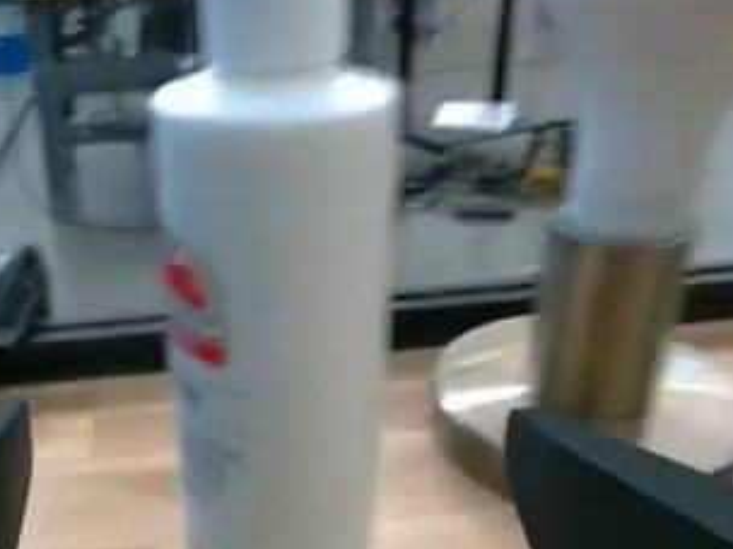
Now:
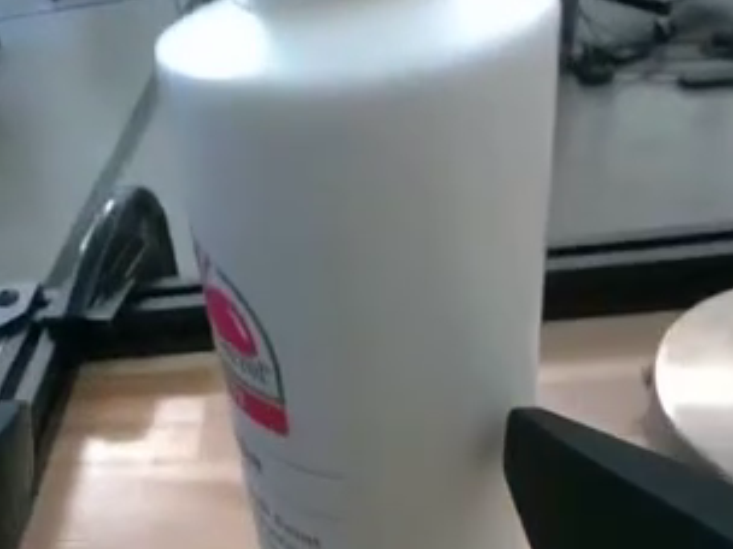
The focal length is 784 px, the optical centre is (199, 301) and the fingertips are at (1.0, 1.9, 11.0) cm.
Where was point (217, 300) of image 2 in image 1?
[178, 273]
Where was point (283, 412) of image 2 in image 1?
[225, 349]
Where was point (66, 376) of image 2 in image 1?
out of view
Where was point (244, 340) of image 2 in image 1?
[198, 298]
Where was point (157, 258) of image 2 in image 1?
[41, 304]
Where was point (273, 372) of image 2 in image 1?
[220, 318]
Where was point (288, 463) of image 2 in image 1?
[225, 390]
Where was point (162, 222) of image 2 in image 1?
[42, 278]
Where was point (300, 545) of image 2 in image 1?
[224, 462]
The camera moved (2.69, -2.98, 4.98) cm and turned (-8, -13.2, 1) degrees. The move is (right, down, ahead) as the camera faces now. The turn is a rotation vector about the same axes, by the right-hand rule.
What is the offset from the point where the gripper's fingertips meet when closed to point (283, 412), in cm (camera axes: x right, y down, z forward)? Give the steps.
In image 1: (225, 349)
Lens distortion: small
Corrected for the turn = (225, 349) rotated by (8, 13.2, -1) degrees = (411, 237)
Parallax in y = 237 - 412 = -175 px
Pixels from centre = 237 - 301 = -64 px
Depth = (focal length · move down - pixels from centre · move ahead) / parallax = (784 · (-2.98) - (-64) · 4.98) / (-175) = (-2336.32 - (-318.72)) / (-175) = -2017.6 / (-175) = 11.5 cm
Right of the camera = (x - centre x) · depth / focal length = (283 - 199) · 11.5 / 784 = 1.2 cm
Down from the camera = (y - centre y) · depth / focal length = (412 - 301) · 11.5 / 784 = 1.6 cm
From the fingertips = (right, down, depth) - fingertips = (1.2, 1.6, 11.5) - (1.0, 1.9, 11.0) = (0.2, -0.3, 0.5) cm
Would closing now pinch that exact spot? maybe
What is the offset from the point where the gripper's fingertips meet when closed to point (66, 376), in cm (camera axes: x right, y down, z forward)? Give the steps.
In image 1: out of view, so can't triangulate
Depth by eye ≈ 26.0 cm
Right of the camera = (x - centre x) · depth / focal length = (66 - 199) · 26.0 / 784 = -4.4 cm
Down from the camera = (y - centre y) · depth / focal length = (376 - 301) · 26.0 / 784 = 2.5 cm
From the fingertips = (right, down, depth) - fingertips = (-4.4, 2.5, 26.0) - (1.0, 1.9, 11.0) = (-5.4, 0.6, 15.0) cm
Would closing now pinch that exact spot? no
